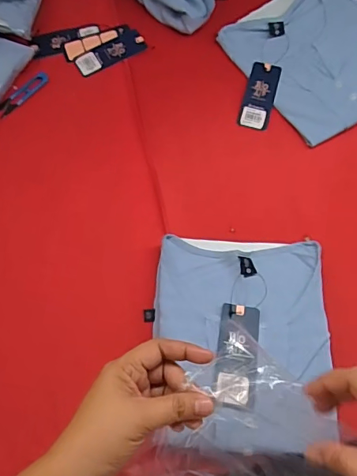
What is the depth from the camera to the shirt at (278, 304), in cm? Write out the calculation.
Opposite edges: (144, 313), (326, 313)
True size across the line of sight ≈ 22.1 cm
Size in pixels = 326 - 144 = 182 px
Focal length ≈ 460 px
Distance = focal length × true size / size in pixels = 460 × 22.1 / 182 = 55.9 cm
